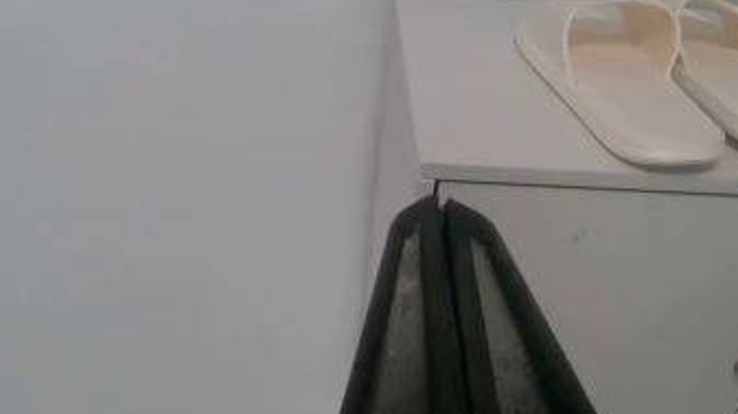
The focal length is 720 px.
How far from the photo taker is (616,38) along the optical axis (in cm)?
34.4

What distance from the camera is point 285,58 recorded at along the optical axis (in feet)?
1.533

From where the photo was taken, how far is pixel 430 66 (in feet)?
1.115

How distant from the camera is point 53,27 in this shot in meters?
0.451

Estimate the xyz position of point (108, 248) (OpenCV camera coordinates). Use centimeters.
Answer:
(-19.7, 3.2, 54.5)

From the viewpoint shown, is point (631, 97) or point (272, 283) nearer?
point (631, 97)

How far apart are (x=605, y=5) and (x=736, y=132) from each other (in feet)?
0.274

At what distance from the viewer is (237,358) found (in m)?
0.614

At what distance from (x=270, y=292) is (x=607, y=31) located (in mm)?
336

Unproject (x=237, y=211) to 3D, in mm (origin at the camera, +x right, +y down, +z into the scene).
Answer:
(-96, 3, 529)

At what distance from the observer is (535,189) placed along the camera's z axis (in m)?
0.277

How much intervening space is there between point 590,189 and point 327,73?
0.781 feet

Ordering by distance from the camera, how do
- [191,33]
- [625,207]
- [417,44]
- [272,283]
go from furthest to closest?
[272,283] → [191,33] → [417,44] → [625,207]

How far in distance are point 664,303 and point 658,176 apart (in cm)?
7.1

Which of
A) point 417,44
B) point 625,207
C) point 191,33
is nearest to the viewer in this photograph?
point 625,207

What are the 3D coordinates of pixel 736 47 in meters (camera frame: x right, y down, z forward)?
(0.182, -0.079, 0.353)

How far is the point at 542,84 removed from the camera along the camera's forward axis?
0.335 meters

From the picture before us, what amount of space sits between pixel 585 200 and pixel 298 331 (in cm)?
36.2

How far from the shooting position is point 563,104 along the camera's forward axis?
0.321 metres

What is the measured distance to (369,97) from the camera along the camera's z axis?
0.482 metres

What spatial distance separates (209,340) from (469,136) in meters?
0.386

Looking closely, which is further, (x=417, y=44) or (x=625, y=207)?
(x=417, y=44)

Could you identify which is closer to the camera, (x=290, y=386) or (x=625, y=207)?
(x=625, y=207)
